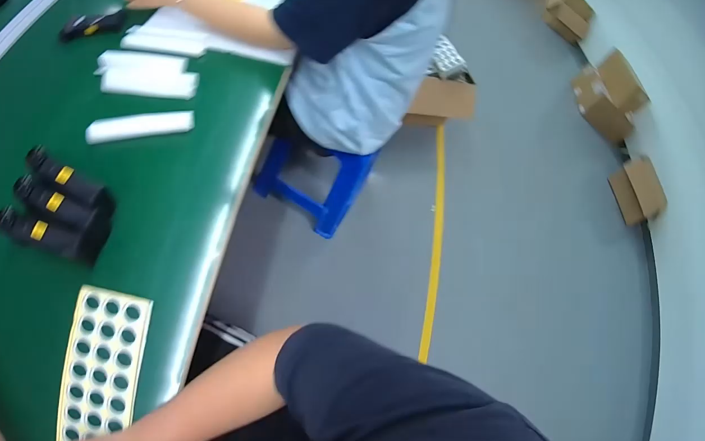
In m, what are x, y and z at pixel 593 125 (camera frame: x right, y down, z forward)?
(2.138, -0.842, 2.370)

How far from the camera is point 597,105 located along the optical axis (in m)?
2.23

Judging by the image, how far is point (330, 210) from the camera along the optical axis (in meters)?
1.16

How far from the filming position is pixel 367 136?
0.78m

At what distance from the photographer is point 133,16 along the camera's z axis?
536 mm

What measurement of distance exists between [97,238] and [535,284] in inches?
63.39

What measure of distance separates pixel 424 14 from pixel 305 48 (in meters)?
0.22

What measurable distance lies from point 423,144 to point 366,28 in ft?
3.70

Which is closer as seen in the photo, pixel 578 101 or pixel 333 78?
pixel 333 78

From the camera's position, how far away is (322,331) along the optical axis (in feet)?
1.06

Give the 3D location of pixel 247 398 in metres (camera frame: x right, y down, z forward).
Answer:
(-0.100, 0.177, 0.299)

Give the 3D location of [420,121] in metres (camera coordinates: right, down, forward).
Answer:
(0.366, -0.511, 1.720)

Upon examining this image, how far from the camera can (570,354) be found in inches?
51.29

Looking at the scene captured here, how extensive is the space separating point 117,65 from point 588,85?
2.97m

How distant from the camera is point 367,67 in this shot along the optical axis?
2.130ft

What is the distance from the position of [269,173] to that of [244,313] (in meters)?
0.50

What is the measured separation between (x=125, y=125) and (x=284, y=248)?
841 millimetres

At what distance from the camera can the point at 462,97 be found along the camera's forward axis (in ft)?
5.83

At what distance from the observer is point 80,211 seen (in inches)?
12.79
